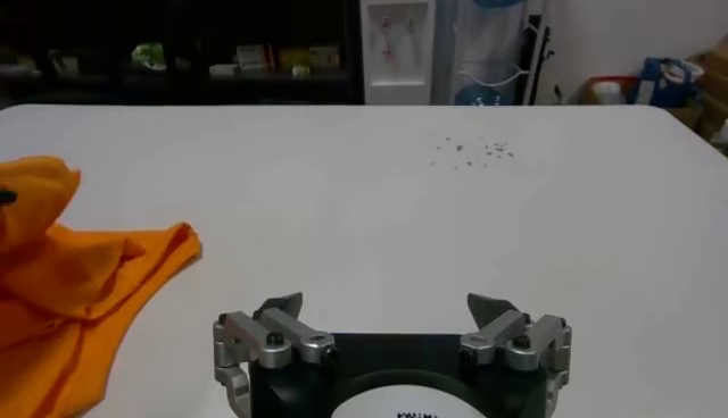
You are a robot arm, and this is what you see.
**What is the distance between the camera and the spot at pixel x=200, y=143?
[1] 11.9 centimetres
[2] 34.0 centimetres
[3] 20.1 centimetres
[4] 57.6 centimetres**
[4] 57.6 centimetres

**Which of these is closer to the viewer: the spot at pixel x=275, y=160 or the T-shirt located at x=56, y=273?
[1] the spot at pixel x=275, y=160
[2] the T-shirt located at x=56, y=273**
[2] the T-shirt located at x=56, y=273

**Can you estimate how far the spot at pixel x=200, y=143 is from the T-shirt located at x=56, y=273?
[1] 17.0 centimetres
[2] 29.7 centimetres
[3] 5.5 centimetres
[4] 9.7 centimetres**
[2] 29.7 centimetres

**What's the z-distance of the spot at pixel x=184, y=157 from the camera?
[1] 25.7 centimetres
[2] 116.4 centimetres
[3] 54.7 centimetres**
[3] 54.7 centimetres

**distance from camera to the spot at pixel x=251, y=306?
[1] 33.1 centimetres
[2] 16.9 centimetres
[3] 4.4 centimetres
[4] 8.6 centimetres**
[1] 33.1 centimetres

